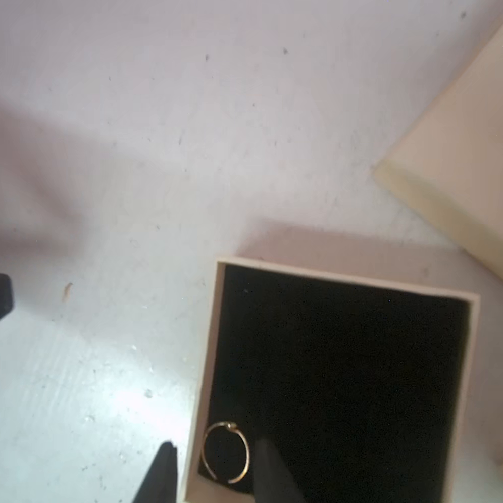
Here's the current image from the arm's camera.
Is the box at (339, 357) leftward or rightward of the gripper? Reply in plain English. Relative to the gripper, the box at (339, 357) is on the right.
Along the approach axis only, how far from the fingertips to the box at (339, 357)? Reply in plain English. Counting only the direction the gripper points, the box at (339, 357) is ahead of the jaw tips by 3.2cm.
